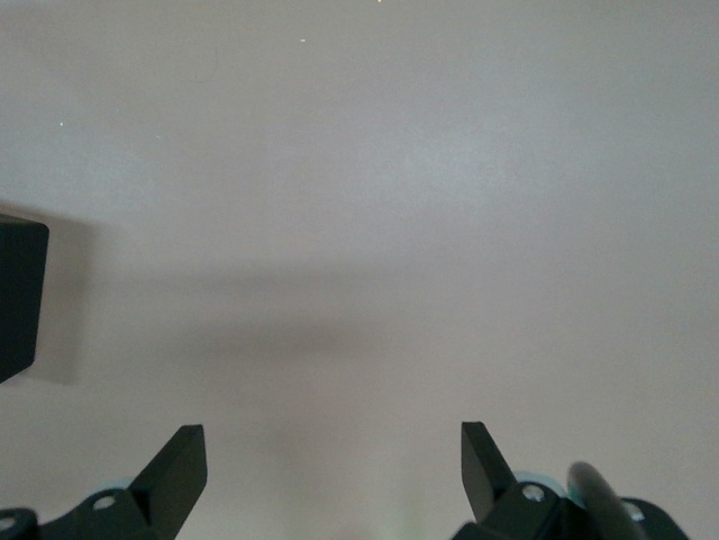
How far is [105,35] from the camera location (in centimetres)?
59.0

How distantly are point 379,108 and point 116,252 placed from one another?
0.43 meters

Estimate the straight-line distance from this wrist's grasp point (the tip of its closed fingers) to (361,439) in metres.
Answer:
0.54

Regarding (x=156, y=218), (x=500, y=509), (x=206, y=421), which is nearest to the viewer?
(x=500, y=509)

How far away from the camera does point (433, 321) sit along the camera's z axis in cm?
63.1

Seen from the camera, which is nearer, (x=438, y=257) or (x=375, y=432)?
(x=438, y=257)

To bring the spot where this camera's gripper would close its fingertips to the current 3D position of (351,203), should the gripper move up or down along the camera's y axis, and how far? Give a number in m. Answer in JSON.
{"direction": "up", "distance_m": 0.156}

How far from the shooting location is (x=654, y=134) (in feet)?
1.89

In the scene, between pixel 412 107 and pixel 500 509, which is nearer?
pixel 500 509

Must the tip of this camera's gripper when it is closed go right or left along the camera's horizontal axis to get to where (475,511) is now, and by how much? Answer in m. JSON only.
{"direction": "right", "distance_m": 0.046}

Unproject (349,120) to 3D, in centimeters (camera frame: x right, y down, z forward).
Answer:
(-1.7, -20.6, 59.2)

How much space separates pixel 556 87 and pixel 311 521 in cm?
73.8

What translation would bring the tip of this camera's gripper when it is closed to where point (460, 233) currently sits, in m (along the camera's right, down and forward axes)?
(0.147, -0.113, 0.445)

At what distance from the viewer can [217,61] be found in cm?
58.8

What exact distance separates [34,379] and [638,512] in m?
0.82

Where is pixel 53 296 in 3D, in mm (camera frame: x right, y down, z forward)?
(-468, 37, 653)

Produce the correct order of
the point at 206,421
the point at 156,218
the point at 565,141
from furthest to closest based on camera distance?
the point at 206,421 → the point at 156,218 → the point at 565,141

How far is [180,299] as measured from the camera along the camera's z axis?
0.64m

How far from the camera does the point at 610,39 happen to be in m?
0.56

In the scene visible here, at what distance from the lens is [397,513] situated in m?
0.68

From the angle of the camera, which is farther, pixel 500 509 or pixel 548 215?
pixel 548 215

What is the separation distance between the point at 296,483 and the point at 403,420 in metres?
0.20

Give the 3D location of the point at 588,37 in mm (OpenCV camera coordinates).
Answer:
(295, -305, 562)

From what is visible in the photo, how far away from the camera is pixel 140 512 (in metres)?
0.11

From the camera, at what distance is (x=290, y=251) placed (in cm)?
62.5

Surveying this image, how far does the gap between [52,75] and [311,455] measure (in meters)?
0.66

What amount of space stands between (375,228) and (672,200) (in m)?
0.41
